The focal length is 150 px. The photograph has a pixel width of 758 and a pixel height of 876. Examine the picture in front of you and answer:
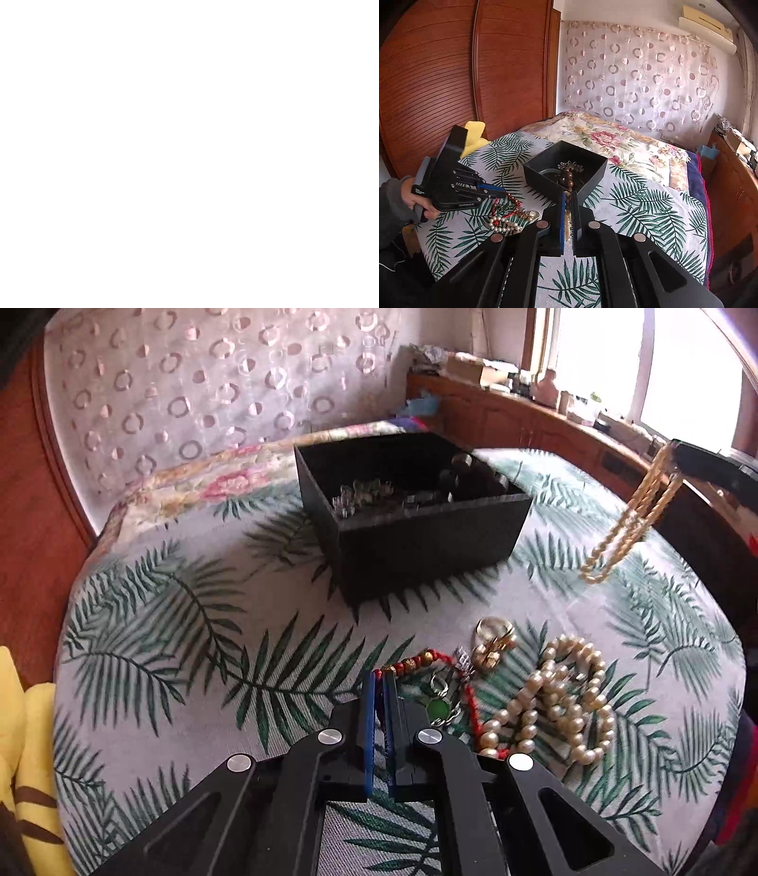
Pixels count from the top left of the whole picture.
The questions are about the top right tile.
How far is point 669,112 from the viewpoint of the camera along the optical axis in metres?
1.54

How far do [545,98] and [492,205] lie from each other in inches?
51.47

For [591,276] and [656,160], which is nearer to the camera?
[591,276]

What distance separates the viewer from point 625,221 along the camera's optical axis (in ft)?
0.79

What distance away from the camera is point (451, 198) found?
0.15 meters

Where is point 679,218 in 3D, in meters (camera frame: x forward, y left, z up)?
(0.231, -0.248, -0.128)

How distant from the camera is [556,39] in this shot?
1.63 meters

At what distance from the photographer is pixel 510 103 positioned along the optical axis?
102.4cm

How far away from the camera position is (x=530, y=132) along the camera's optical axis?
1023 mm

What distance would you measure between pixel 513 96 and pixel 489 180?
3.055 feet

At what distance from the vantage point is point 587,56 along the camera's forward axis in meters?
1.72

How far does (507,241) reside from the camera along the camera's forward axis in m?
0.07

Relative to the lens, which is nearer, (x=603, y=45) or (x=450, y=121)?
(x=450, y=121)

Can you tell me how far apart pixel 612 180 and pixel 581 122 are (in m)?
1.09

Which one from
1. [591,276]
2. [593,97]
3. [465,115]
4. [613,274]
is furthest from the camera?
[593,97]

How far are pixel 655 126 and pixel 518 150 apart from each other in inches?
77.00

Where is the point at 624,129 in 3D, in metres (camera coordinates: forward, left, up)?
(1.319, -0.547, 0.289)

